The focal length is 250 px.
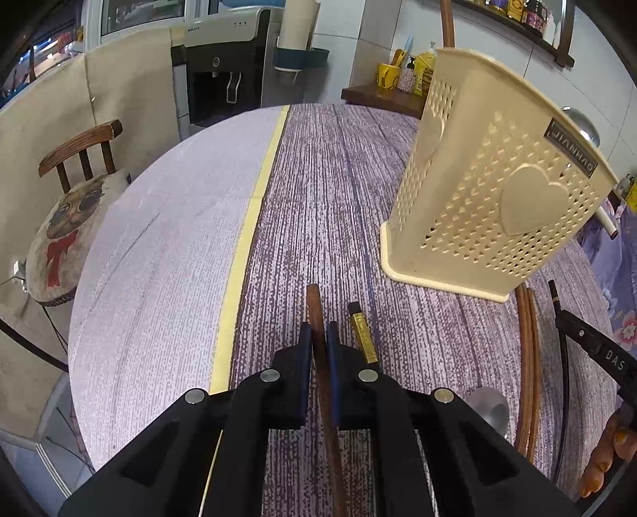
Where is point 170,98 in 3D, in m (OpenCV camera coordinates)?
(-0.500, -0.568, 0.561)

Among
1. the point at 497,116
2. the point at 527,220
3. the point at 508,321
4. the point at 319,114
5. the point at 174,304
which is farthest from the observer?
the point at 319,114

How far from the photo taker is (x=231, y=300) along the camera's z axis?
0.147 m

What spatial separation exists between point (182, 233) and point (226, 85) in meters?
0.659

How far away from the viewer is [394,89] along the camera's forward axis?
0.749 m

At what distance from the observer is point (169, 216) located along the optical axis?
18.2 centimetres

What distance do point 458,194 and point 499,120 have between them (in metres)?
0.048

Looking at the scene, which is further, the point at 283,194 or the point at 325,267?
the point at 283,194

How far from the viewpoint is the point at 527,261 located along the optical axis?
0.136 metres

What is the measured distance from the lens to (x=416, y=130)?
40.8cm

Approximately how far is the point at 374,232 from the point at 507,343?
15.3cm

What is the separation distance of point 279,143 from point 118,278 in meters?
0.239

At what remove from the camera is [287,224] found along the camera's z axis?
0.635 ft

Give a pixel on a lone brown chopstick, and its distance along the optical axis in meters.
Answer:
[315, 314], 0.134 meters

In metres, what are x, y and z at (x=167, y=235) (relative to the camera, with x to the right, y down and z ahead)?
(-0.123, -0.026, 0.170)

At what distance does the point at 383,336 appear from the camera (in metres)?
0.146

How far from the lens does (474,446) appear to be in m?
0.044

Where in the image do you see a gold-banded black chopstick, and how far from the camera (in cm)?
(361,336), 13.9 cm

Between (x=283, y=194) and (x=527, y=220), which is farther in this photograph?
(x=283, y=194)

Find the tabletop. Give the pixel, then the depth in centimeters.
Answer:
(159, 278), 14.6 centimeters
